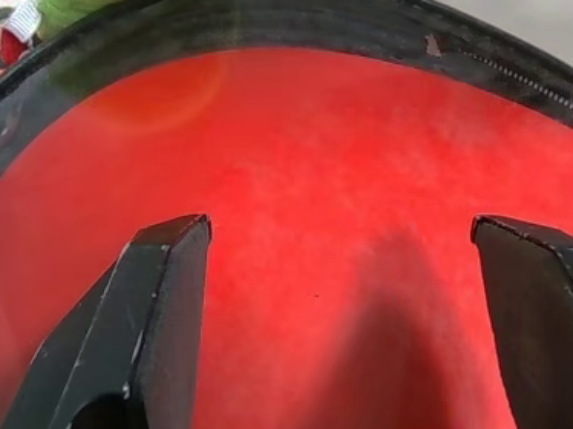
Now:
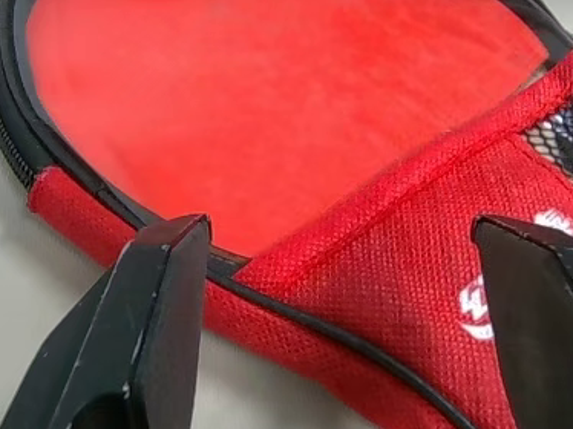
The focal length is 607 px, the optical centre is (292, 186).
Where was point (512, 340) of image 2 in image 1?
on the gripper
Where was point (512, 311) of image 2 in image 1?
on the gripper
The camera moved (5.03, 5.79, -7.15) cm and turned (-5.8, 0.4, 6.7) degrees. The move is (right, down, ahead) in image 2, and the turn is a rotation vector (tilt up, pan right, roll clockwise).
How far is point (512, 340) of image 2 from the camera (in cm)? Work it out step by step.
Same point in image 1: it moves with the camera, so can't triangulate
Depth by eye ≈ 9.1 cm
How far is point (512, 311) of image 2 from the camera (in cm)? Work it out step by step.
Same point in image 1: it moves with the camera, so can't triangulate
Depth by eye ≈ 9.1 cm
